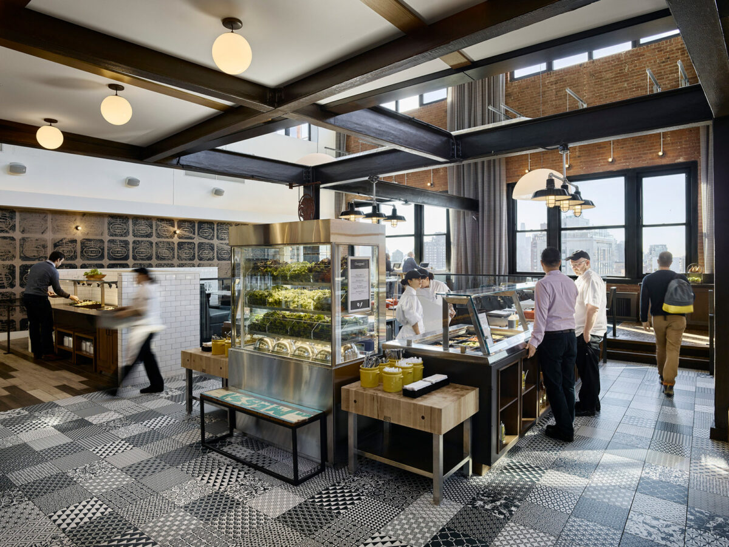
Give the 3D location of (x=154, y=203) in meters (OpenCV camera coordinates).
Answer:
(-4.83, -1.60, 10.12)

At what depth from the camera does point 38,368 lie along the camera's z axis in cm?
668

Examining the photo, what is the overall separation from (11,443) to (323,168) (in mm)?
4827

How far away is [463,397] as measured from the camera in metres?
3.11

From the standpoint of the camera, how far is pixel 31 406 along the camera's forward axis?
4957 millimetres

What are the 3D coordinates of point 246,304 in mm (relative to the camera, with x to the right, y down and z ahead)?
(-1138, 303, 4258)

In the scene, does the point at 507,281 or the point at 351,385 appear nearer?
the point at 351,385

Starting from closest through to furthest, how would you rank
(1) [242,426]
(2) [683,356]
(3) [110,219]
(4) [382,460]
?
1. (4) [382,460]
2. (1) [242,426]
3. (2) [683,356]
4. (3) [110,219]

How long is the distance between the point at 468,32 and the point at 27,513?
13.2 feet

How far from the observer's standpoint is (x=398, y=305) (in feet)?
15.4

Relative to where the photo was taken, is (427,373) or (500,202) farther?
(500,202)

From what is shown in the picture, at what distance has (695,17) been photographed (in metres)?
2.21

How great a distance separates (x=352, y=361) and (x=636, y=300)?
25.4ft

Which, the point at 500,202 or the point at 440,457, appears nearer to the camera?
the point at 440,457

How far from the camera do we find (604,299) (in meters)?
4.82

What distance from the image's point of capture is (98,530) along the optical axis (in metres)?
2.67

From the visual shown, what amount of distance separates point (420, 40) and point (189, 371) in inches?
156

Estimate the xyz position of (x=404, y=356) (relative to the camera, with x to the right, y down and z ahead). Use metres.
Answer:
(0.34, 0.71, 3.74)

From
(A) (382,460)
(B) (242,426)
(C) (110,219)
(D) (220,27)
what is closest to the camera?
(D) (220,27)

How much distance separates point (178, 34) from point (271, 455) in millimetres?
3199

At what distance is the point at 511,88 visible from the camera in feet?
35.4

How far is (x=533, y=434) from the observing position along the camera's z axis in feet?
13.4

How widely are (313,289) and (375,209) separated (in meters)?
4.12
